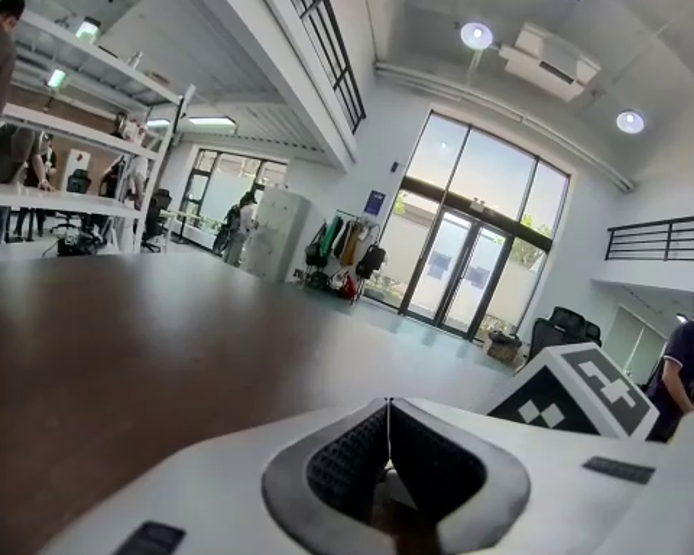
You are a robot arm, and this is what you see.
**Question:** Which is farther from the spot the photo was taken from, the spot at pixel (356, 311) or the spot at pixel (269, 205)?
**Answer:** the spot at pixel (269, 205)

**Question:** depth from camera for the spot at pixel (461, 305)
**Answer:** 4.1 metres

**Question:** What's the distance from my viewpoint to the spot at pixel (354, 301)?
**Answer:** 4.2 metres

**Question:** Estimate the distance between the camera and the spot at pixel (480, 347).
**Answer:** 3.8 metres

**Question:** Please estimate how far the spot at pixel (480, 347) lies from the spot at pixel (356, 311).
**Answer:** 2.7 metres

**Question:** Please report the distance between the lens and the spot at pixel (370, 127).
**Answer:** 4.1 metres

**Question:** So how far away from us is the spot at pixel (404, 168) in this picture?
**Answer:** 4.0 metres

